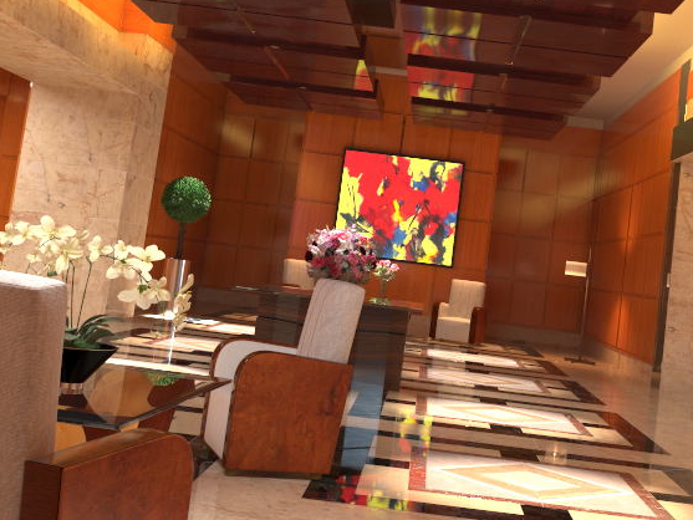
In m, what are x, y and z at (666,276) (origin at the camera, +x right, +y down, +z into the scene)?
(3.87, 0.21, 13.22)

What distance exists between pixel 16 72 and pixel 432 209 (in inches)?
288

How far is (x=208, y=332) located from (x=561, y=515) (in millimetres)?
8693

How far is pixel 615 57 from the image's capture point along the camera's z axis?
10.2 m

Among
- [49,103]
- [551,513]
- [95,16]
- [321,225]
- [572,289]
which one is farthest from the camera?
[572,289]

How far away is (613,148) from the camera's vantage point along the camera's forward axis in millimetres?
18054

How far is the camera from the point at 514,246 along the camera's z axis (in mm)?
20000

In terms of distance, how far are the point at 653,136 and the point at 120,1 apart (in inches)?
284

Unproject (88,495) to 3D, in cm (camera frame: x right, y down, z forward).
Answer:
(-57, 52, 258)

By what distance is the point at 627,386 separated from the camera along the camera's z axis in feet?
42.7

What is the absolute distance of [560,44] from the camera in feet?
32.6

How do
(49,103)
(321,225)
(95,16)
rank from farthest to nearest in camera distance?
(321,225) → (49,103) → (95,16)

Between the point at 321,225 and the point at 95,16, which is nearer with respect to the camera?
the point at 95,16

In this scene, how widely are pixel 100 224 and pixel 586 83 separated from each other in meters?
6.00

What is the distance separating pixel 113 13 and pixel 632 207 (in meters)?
7.71

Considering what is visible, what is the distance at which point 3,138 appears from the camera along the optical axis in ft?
49.2

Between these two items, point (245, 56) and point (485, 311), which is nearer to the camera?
point (245, 56)

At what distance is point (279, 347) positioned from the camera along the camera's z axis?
608 cm

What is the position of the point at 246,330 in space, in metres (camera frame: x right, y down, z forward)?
(-1.29, 0.90, 14.74)

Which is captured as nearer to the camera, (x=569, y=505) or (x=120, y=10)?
(x=569, y=505)

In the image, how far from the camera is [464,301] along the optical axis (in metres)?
17.3

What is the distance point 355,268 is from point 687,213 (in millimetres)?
5211

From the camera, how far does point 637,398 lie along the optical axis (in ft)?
38.1
